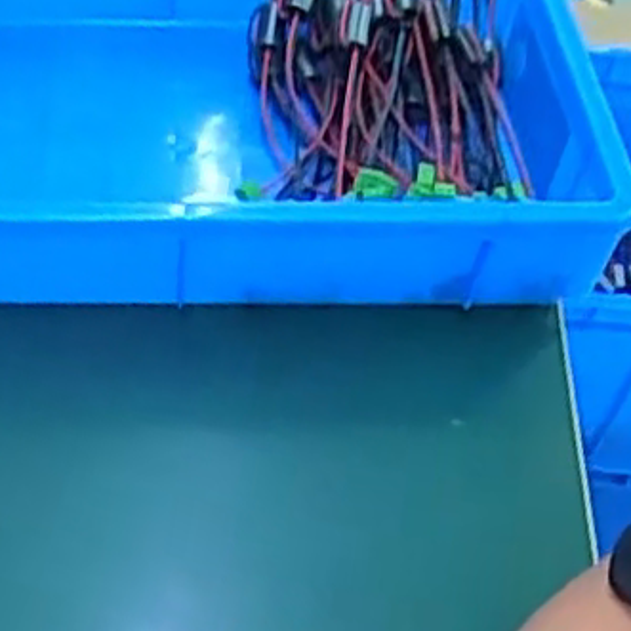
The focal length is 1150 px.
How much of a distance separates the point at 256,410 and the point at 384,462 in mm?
65

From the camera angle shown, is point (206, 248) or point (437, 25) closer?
point (206, 248)

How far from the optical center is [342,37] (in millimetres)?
676

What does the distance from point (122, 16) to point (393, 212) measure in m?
0.28

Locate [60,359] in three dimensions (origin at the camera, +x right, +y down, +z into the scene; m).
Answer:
(-0.128, 0.021, 0.570)

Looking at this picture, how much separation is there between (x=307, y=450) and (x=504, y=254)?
13.4 centimetres

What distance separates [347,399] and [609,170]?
16.6 cm

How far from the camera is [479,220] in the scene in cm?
55.3

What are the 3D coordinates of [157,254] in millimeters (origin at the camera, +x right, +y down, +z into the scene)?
(-75, -29, 551)

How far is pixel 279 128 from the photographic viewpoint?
2.202ft

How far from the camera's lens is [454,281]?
59.0 centimetres

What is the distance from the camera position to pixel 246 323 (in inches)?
23.47

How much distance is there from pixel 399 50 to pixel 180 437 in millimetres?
270

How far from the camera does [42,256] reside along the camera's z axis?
548 mm

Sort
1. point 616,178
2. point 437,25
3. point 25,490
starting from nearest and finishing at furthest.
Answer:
point 25,490, point 616,178, point 437,25

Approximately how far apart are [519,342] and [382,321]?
0.229 ft

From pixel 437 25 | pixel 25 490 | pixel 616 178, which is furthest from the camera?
pixel 437 25

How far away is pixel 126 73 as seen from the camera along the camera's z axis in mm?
742

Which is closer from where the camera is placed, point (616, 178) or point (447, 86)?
point (616, 178)

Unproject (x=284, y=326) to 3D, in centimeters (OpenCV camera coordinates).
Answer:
(-1.6, 0.6, 59.9)

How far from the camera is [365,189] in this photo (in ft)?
2.07

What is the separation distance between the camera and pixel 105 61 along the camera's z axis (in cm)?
74.3

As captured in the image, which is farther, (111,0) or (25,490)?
(111,0)
